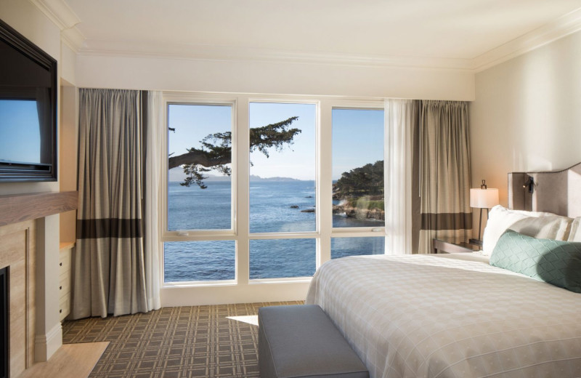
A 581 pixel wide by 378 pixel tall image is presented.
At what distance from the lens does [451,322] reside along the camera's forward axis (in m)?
1.76

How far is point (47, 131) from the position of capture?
9.21 ft

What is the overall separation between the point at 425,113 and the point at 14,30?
382cm

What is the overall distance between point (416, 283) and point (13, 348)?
2.57 metres

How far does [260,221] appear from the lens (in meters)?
4.48

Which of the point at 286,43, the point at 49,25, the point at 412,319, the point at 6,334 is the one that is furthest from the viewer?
the point at 286,43

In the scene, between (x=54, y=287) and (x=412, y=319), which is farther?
(x=54, y=287)

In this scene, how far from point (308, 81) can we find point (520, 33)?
201 centimetres

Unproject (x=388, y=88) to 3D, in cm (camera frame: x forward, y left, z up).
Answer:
(444, -108, 111)

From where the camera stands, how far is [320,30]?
3.58 meters

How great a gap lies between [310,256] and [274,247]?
475 millimetres

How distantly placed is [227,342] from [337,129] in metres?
2.55

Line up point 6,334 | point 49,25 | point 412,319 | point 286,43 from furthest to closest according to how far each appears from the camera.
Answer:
point 286,43, point 49,25, point 6,334, point 412,319

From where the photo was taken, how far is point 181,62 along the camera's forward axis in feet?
13.3

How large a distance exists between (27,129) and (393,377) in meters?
2.51

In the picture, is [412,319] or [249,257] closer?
[412,319]

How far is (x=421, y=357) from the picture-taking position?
5.31 ft

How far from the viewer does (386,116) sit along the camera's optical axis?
450 cm

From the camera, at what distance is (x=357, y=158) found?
15.3 feet

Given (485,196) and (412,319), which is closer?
(412,319)

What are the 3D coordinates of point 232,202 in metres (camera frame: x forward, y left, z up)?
(4.39, 0.64, -0.15)

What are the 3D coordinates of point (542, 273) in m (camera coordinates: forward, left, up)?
(2.49, -1.55, -0.52)

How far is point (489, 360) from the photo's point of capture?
1576 millimetres
